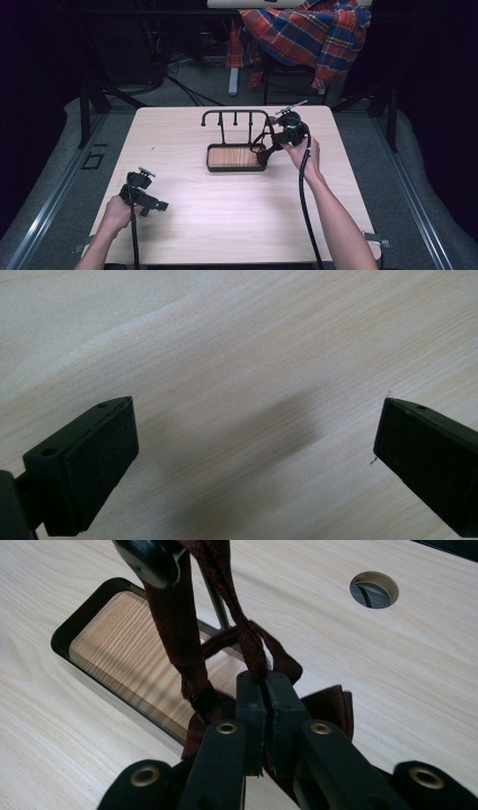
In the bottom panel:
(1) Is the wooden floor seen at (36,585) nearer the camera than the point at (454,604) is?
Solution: No.
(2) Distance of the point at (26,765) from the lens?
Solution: Estimated at 22.5 cm.
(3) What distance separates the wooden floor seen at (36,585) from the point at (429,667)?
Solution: ~44.7 cm
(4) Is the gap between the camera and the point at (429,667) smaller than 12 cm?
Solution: No.
